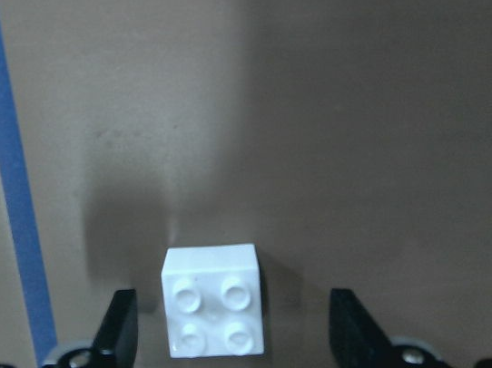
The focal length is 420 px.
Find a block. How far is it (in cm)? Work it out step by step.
Location: (211, 284)
Endpoints: (165, 304), (260, 298)
Apparent span = sqrt((260 - 165)^2 + (304 - 298)^2) = 95 px
Physical span ≈ 3.3 cm
Distance = focal length * physical span / apparent span = 420 * 3.3 / 95 = 14.6 cm
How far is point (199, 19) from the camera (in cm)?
14.4
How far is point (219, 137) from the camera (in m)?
0.151
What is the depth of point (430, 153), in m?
0.149
